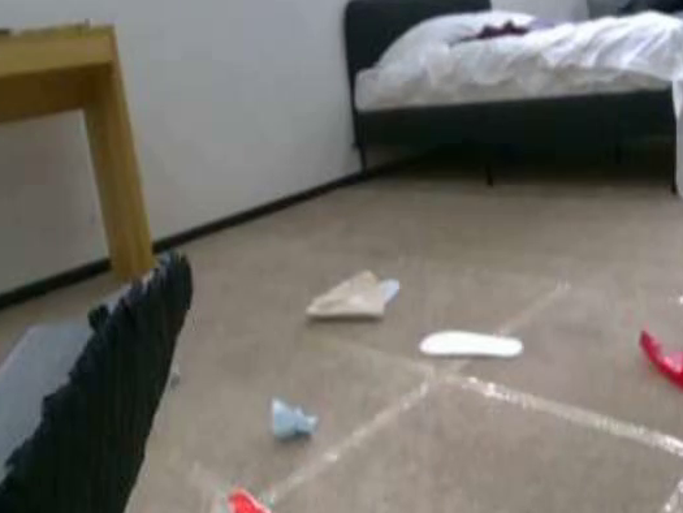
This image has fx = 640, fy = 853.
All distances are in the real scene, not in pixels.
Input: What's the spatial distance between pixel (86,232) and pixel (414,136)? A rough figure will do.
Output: They're about 176 cm apart.
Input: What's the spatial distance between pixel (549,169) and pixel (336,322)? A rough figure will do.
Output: They're about 188 cm apart.
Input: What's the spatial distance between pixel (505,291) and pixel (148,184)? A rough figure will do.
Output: They're about 186 cm apart.
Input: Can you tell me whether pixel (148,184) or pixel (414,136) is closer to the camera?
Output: Pixel (148,184) is nearer.
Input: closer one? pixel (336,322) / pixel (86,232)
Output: That's pixel (336,322).
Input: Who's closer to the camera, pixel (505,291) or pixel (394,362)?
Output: pixel (394,362)
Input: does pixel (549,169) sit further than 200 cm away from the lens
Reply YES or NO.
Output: YES
